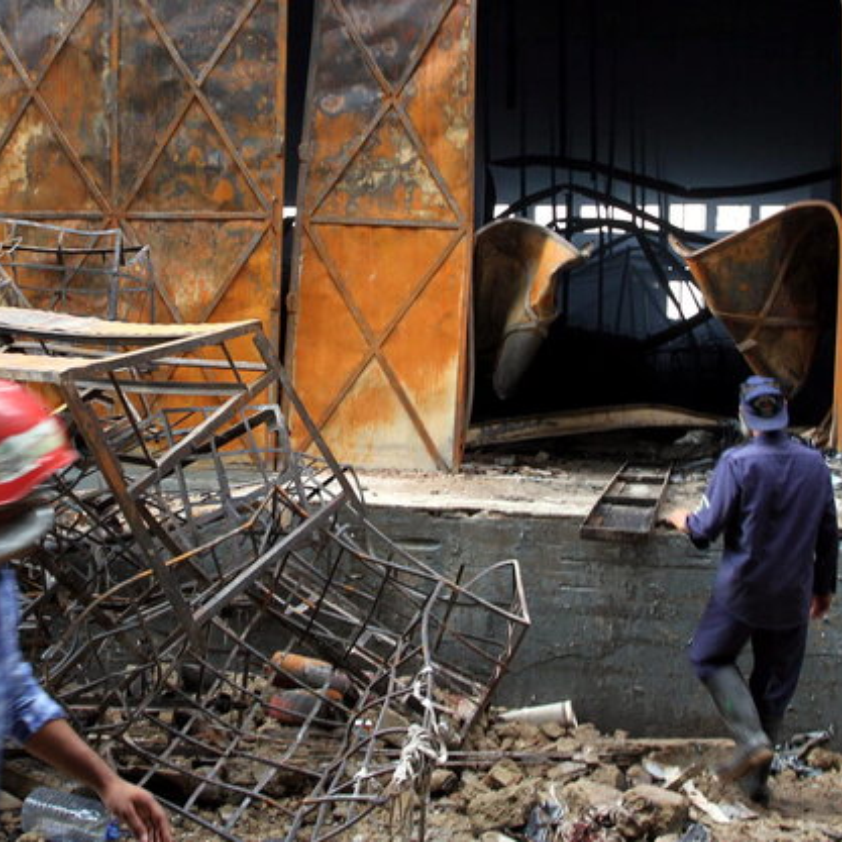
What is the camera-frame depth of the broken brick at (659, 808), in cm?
484.4
